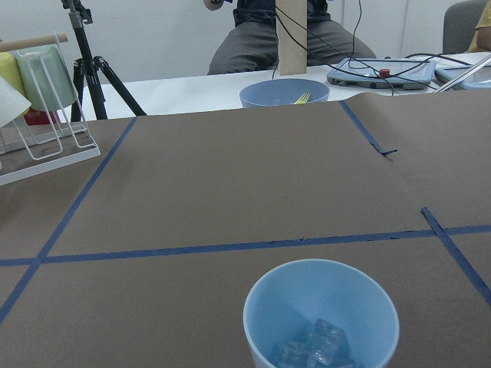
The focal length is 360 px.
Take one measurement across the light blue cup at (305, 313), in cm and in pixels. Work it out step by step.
Real span ≈ 7.6 cm
Opposite edges: (243, 313), (396, 313)
Span in pixels = 396 − 243 = 153 px
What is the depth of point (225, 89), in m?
1.157
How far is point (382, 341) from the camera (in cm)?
18.3
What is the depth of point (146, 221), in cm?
40.5
